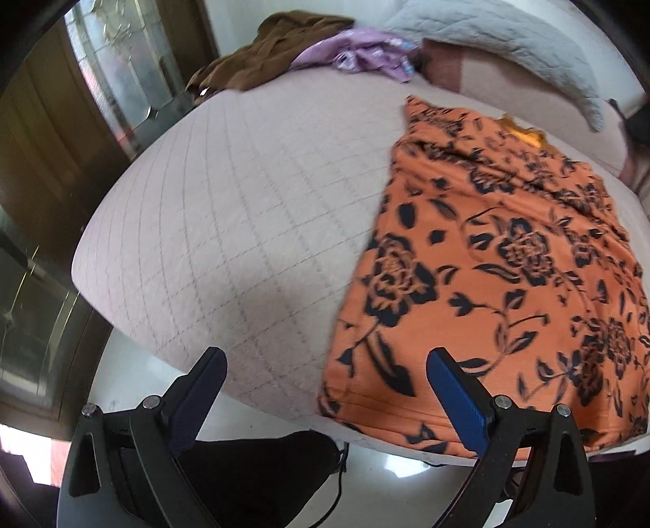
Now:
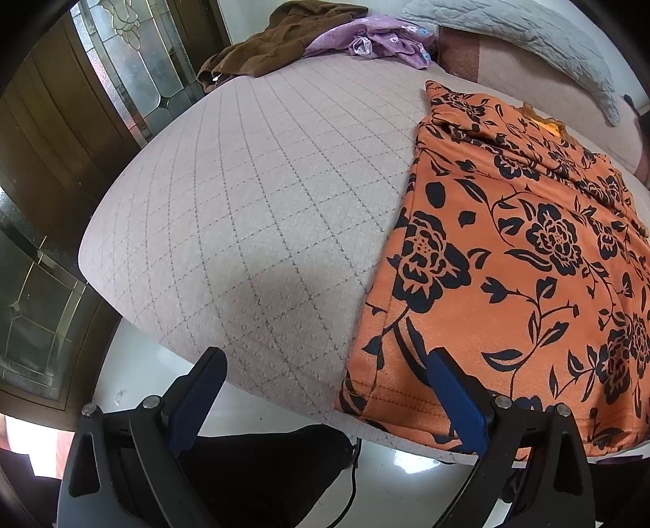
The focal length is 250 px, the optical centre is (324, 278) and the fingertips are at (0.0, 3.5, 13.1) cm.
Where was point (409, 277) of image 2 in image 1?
[379, 295]
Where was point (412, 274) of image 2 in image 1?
[382, 292]
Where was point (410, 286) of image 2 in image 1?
[379, 304]
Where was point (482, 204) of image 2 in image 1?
[453, 221]
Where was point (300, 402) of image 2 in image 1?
[284, 408]
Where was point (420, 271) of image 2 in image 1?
[389, 289]
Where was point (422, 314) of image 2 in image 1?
[390, 328]
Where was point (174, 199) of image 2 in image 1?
[164, 218]
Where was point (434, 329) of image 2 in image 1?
[401, 341]
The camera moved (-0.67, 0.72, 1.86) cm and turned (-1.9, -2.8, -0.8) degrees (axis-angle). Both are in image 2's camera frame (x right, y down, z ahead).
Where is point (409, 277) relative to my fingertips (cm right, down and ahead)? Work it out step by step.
Match in image 1: (379, 295)
Lens distortion: too large to triangulate
Depth ≈ 14.8 cm
Right of the camera ≈ 5.2 cm
Down from the camera ≈ -0.1 cm
From the fingertips = (right, down, depth) - fingertips = (5.2, -0.1, 14.8) - (0.0, 3.5, 13.1) = (5.2, -3.6, 1.7) cm
Would closing now pinch that exact spot? no
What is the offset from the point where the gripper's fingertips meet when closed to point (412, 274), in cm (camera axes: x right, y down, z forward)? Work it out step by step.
Match in image 1: (382, 292)
Lens distortion: too large to triangulate
Depth ≈ 14.9 cm
Right of the camera ≈ 5.5 cm
Down from the camera ≈ -0.3 cm
From the fingertips = (right, down, depth) - fingertips = (5.5, -0.3, 14.9) - (0.0, 3.5, 13.1) = (5.5, -3.8, 1.8) cm
Would closing now pinch that exact spot? no
